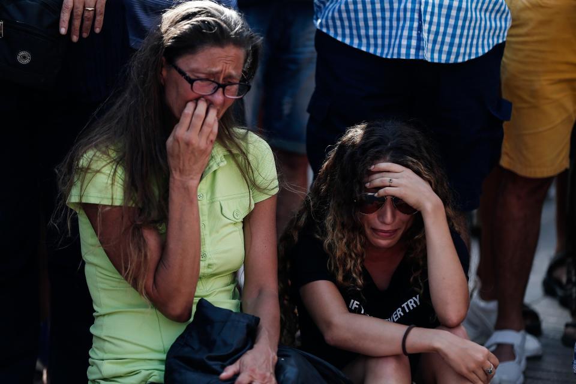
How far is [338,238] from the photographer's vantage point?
5.49m

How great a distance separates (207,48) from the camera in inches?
185

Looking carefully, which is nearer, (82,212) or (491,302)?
(82,212)

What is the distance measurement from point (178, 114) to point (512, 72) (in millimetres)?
2581

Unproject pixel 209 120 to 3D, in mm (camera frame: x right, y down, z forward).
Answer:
(-224, -202, 4594)

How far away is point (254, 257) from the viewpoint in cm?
518

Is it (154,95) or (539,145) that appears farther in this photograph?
(539,145)

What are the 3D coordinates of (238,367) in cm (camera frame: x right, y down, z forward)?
(-14, 49, 452)

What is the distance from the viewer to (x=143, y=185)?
4660 mm

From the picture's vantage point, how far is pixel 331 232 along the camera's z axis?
18.1 ft

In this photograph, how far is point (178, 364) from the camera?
4453 mm

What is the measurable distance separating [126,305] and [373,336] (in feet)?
2.71

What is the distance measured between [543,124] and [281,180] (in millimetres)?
1810

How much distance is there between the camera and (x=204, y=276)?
195 inches

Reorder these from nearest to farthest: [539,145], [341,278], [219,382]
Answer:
[219,382]
[341,278]
[539,145]

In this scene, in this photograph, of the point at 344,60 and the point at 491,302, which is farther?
the point at 491,302

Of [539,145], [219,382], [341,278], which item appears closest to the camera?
[219,382]

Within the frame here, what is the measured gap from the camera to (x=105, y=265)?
4.82m

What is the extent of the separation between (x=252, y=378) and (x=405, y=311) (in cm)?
117

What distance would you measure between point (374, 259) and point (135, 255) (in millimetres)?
1372

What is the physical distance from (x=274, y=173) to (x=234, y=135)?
0.65 ft

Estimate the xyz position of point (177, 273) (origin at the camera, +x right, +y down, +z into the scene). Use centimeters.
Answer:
(-31, 23, 454)

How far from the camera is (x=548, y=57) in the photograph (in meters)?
6.85
